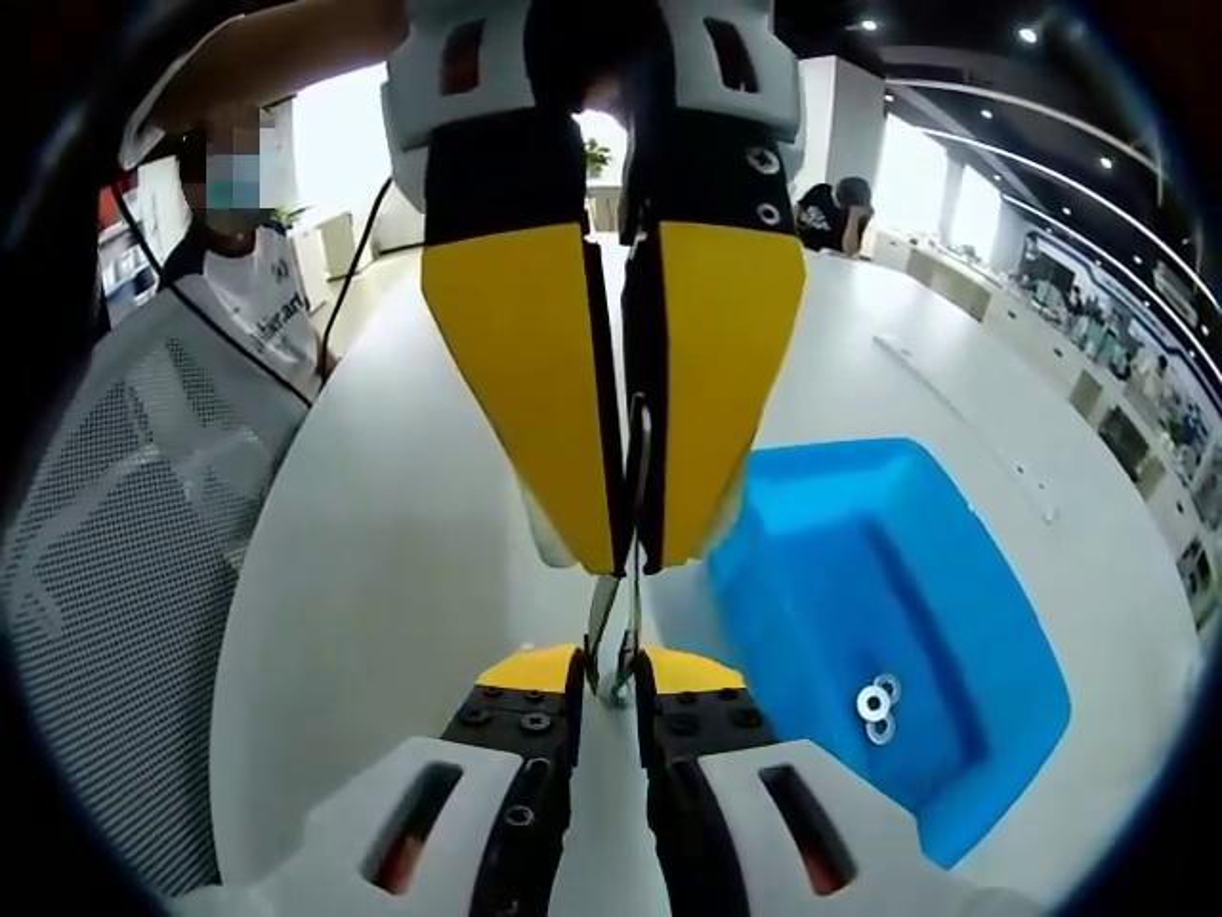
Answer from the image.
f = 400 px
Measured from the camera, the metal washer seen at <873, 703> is 12 centimetres away.
